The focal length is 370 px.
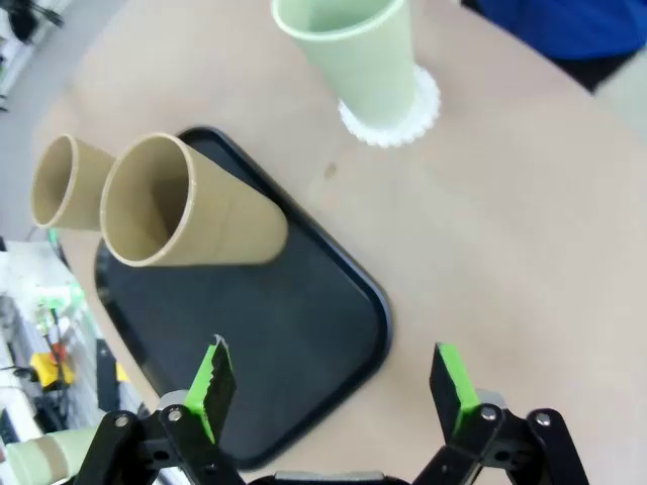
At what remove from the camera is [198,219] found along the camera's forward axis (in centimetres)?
20.1

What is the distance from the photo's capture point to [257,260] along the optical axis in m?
0.323

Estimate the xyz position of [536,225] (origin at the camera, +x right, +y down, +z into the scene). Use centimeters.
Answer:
(17.6, -2.2, 27.6)

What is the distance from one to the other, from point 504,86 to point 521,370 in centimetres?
25.7

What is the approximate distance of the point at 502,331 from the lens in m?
0.278

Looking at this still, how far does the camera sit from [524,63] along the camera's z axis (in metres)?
0.288

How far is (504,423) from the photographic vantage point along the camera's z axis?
0.090 m

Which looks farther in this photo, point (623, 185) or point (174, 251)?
point (623, 185)

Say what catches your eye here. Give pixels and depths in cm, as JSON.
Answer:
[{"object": "white lacy coaster", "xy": [425, 104], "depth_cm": 31.6}, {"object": "tray", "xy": [264, 345], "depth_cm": 33.9}]

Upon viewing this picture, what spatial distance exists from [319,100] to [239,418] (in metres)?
0.334

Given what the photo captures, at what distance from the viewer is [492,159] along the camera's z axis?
0.961 feet

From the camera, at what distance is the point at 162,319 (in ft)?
1.248

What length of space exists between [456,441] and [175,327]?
0.357 m

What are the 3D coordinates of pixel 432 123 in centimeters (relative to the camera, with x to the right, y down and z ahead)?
(9.5, -11.7, 31.3)

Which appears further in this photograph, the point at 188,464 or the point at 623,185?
the point at 623,185

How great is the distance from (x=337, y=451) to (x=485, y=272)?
0.213 meters

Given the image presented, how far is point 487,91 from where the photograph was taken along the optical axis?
0.299 metres
